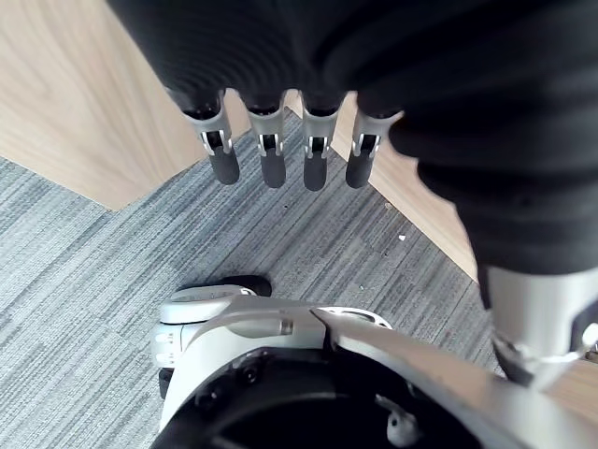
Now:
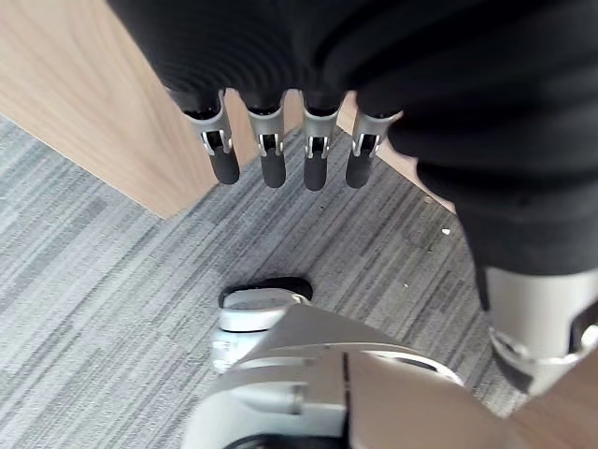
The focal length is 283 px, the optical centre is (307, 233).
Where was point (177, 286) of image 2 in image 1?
[128, 281]
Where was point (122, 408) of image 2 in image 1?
[68, 405]
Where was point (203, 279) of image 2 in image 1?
[157, 274]
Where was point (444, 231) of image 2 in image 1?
[400, 237]
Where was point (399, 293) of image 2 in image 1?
[355, 294]
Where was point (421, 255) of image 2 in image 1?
[378, 259]
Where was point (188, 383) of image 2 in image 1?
[139, 380]
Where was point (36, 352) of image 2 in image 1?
out of view
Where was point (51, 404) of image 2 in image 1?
out of view
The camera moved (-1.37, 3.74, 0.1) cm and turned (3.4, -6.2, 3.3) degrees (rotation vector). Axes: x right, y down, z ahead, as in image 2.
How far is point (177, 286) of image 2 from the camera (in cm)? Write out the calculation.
Match in image 1: (128, 281)
Lens distortion: small
Corrected for the turn = (128, 281) rotated by (-3.4, 6.2, -3.3) degrees = (170, 304)
Disparity in y = 304 - 286 = 18 px
Pixels from centre = 304 - 233 = 71 px
Depth = (focal length * move down - pixels from centre * move ahead) / disparity = (283 * 3.74 - 71 * 0.1) / 18 = (1058.42 - 7.1) / 18 = 1051.32 / 18 = 58.4 cm
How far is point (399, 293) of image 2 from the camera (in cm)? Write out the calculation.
Match in image 1: (355, 294)
Lens distortion: small
Corrected for the turn = (355, 294) rotated by (-3.4, 6.2, -3.3) degrees = (392, 310)
Disparity in y = 310 - 293 = 17 px
Pixels from centre = 310 - 233 = 77 px
Depth = (focal length * move down - pixels from centre * move ahead) / disparity = (283 * 3.74 - 77 * 0.1) / 17 = (1058.42 - 7.7) / 17 = 1050.72 / 17 = 61.8 cm
